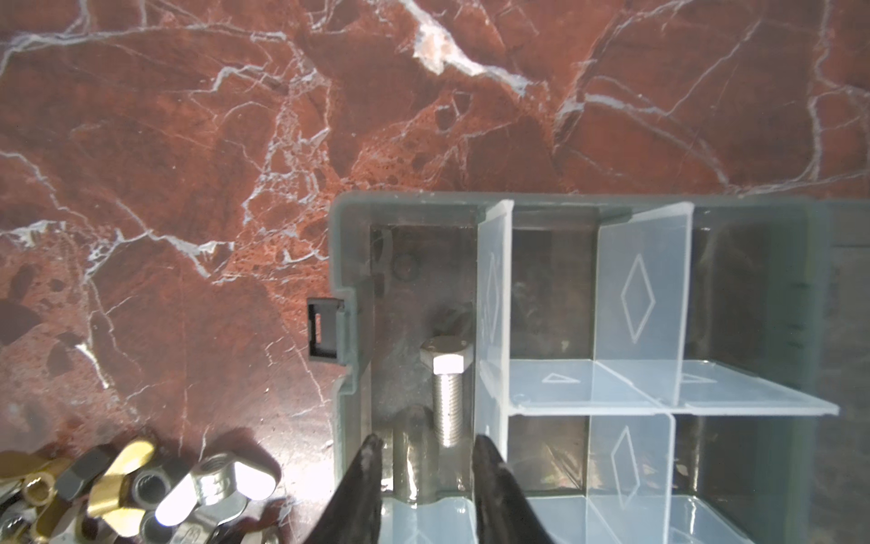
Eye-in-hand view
[request] Tell me the sideways distance I'd have to cover to line up with the silver bolt at column 445, row 352. A rough figure will do. Write numbers in words.
[reply] right by eight millimetres
[request] Would a 20 millimetres advance of the TCP along its approach vector fall short of the silver bolt at column 445, row 352? Reply YES or NO.
[reply] YES
